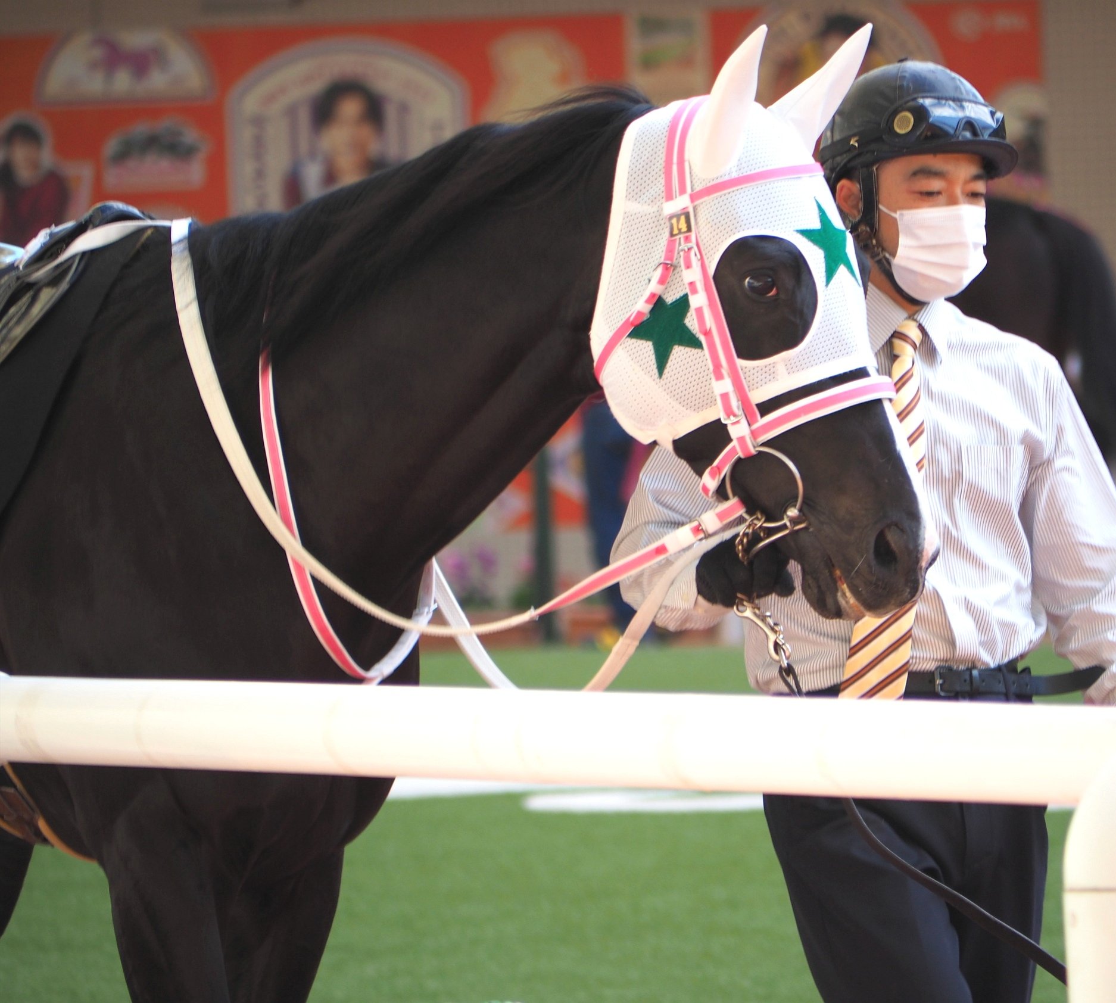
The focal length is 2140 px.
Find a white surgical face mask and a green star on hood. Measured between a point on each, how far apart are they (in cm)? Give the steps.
White surgical face mask: pixel (938, 249), depth ≈ 245.5 cm
Green star on hood: pixel (832, 245), depth ≈ 212.4 cm
Offset in the image plane ≈ 16.7 cm
Depth offset = 245.5 - 212.4 = 33.1 cm
Distance = sqrt(offset in the image plane^2 + depth offset^2) = sqrt(16.7^2 + 33.1^2) = 37.1 cm
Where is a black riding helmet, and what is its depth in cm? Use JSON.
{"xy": [907, 131], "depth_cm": 244.6}
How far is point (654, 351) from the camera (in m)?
2.156
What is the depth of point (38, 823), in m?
2.404
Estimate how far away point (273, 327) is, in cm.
230.2
